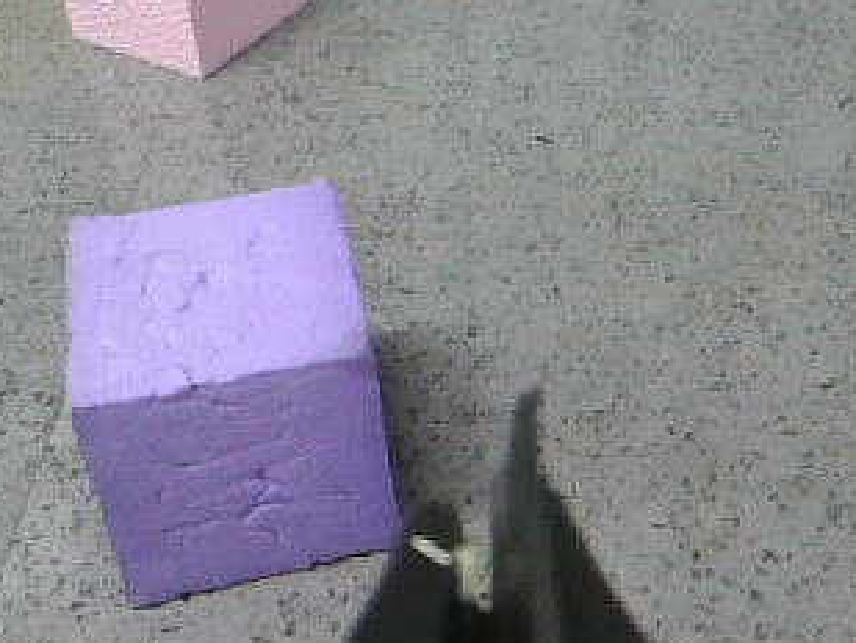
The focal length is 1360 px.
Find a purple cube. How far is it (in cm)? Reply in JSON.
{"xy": [228, 414], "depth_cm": 26.4}
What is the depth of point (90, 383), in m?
0.259
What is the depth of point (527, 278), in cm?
36.6
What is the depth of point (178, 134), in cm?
43.3
